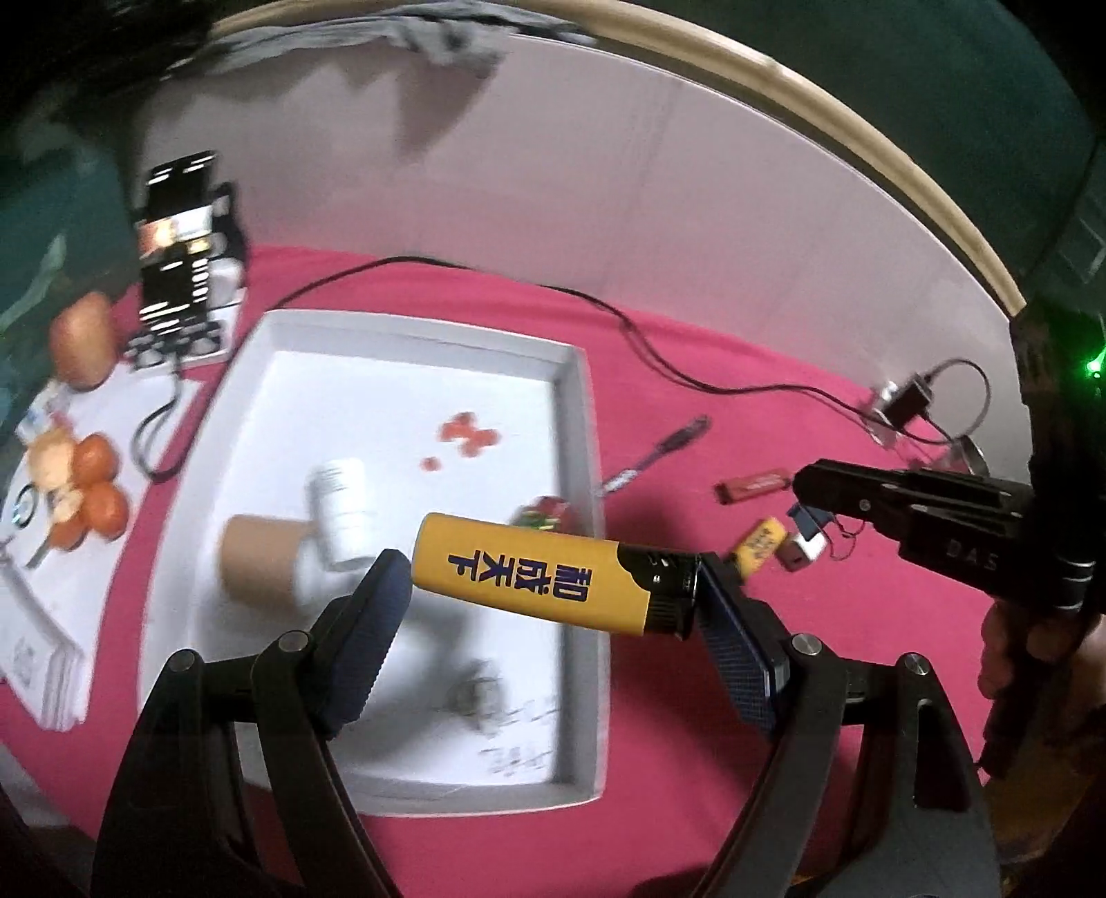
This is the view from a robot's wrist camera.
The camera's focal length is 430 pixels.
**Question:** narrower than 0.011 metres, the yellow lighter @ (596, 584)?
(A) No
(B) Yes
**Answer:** (A) No

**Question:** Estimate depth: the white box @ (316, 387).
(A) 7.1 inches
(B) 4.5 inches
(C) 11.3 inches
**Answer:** (C) 11.3 inches

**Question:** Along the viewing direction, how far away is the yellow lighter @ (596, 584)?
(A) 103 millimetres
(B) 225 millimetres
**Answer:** (A) 103 millimetres

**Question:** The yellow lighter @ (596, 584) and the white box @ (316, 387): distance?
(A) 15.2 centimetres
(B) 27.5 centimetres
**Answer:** (B) 27.5 centimetres

